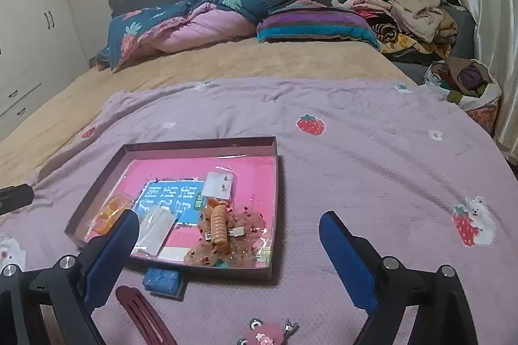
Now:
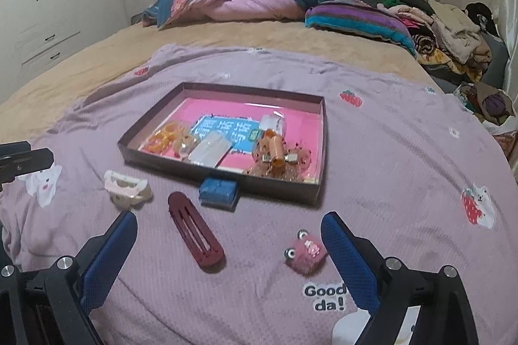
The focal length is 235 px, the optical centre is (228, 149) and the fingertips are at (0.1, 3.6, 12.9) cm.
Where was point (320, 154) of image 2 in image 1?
[275, 215]
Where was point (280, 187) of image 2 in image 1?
[227, 273]
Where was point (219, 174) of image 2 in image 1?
[159, 265]
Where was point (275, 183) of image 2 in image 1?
[219, 270]
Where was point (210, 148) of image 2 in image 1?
[152, 227]
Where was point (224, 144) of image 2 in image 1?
[168, 219]
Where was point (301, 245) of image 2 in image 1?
[252, 338]
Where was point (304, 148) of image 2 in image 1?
[254, 211]
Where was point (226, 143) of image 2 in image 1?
[169, 217]
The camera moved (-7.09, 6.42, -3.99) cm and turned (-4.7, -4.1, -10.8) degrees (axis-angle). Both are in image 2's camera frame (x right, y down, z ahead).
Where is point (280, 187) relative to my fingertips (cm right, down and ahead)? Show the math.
In image 1: (227, 273)
Lens distortion: too large to triangulate
Estimated depth ≈ 27.1 cm
Right of the camera ≈ 6.1 cm
Down from the camera ≈ 4.5 cm
Offset = (right, down, depth) - fingertips = (6.1, 4.5, 27.1) - (0.1, 3.6, 12.9) = (6.0, 0.9, 14.2) cm
Between the fingers? no
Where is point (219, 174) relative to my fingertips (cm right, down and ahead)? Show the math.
In image 1: (159, 265)
Lens distortion: too large to triangulate
Estimated depth ≈ 29.0 cm
Right of the camera = (x - centre x) × depth / focal length = (219 - 228) × 29.0 / 235 = -1.1 cm
Down from the camera = (y - centre y) × depth / focal length = (174 - 149) × 29.0 / 235 = 3.1 cm
Offset = (right, down, depth) - fingertips = (-1.1, 3.1, 29.0) - (0.1, 3.6, 12.9) = (-1.2, -0.5, 16.1) cm
Between the fingers? no
